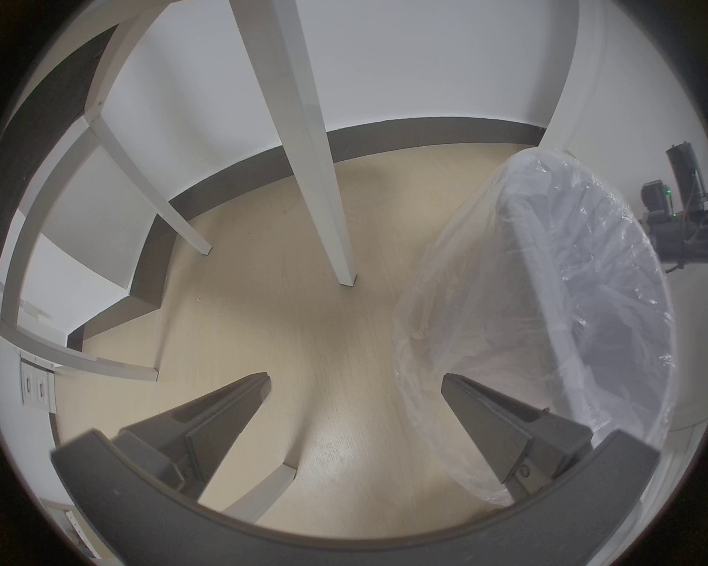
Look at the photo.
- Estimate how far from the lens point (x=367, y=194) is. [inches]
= 16.3
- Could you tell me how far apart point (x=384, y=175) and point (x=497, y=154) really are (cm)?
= 42.5
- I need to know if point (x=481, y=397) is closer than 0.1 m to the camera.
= Yes.
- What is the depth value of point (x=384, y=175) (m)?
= 0.438
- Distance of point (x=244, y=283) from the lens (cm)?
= 34.9
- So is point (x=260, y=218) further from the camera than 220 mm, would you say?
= Yes.
